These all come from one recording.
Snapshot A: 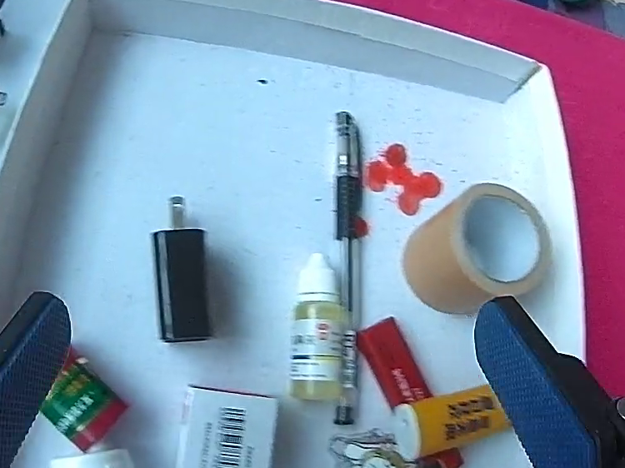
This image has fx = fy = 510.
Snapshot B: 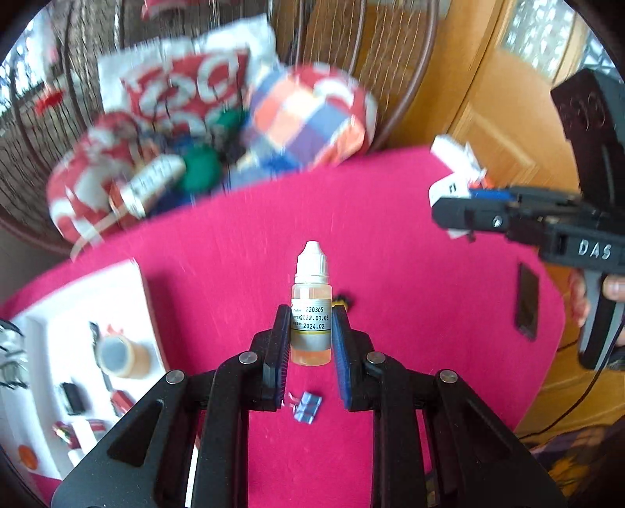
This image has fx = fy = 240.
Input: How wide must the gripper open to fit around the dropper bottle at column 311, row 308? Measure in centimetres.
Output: ~2.0 cm.
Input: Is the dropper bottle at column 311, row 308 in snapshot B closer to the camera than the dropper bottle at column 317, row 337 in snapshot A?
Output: Yes.
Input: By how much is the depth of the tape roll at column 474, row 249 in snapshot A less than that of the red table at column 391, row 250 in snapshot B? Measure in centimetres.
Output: 13.3 cm.
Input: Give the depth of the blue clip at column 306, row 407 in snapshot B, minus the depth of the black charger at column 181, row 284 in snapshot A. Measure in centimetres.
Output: 2.9 cm.
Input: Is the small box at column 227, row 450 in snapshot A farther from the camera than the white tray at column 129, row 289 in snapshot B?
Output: No.
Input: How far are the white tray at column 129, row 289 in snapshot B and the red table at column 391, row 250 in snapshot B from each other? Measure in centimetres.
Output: ~36.6 cm.
